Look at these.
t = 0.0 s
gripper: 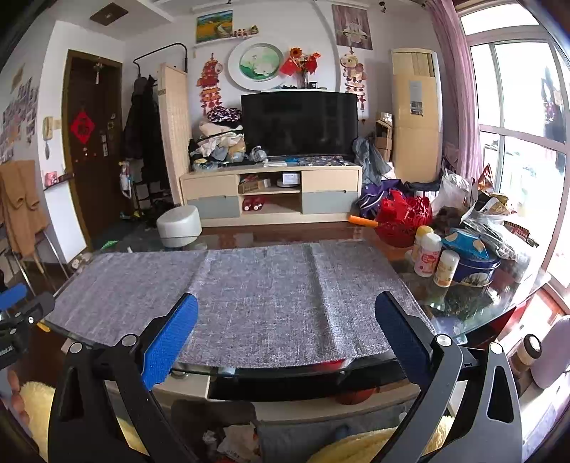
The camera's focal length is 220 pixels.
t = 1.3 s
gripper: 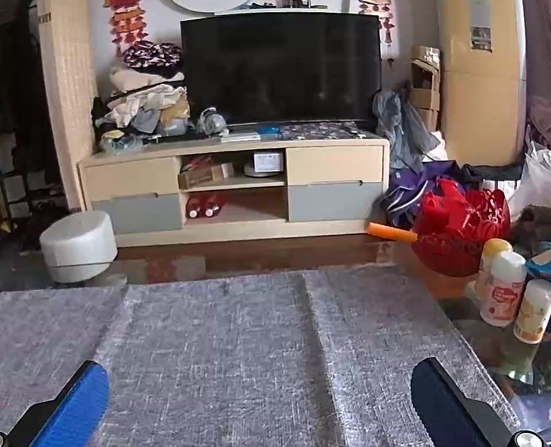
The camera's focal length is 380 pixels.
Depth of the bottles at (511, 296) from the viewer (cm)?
46.3 cm.
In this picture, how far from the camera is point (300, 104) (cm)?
202.0 cm.
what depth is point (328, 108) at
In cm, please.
203.6 cm.
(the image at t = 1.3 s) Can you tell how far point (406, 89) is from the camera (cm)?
197.6 cm.
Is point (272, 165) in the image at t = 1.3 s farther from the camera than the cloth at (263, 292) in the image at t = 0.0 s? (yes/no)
Yes.
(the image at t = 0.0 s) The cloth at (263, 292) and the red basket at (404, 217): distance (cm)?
47.0 cm.
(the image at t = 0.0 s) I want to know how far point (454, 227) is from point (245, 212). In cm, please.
160.7 cm.
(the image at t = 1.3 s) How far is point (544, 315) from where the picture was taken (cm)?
42.1 cm.
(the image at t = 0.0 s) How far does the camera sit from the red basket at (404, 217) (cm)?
59.9 cm.
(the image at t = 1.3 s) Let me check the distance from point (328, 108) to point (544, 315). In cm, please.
179.1 cm.
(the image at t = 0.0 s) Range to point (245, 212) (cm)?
185.9 cm.
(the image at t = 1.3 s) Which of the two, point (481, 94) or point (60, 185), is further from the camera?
Point (60, 185).
